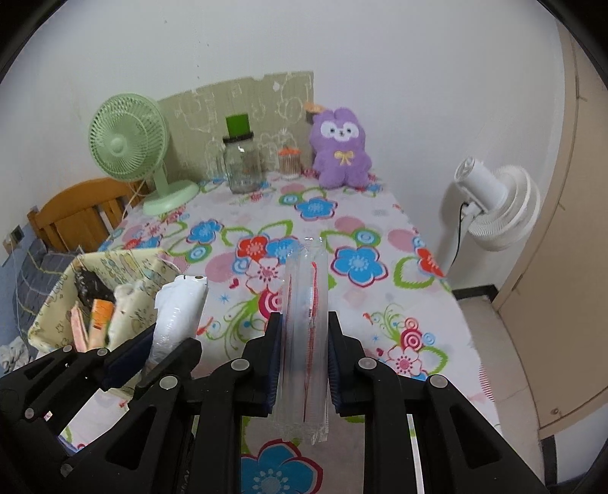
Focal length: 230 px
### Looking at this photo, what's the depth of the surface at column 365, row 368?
7.5 centimeters

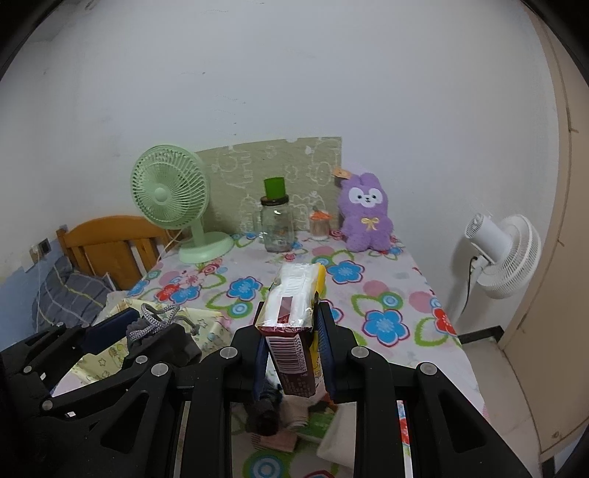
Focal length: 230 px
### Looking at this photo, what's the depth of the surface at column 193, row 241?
65.5 centimeters

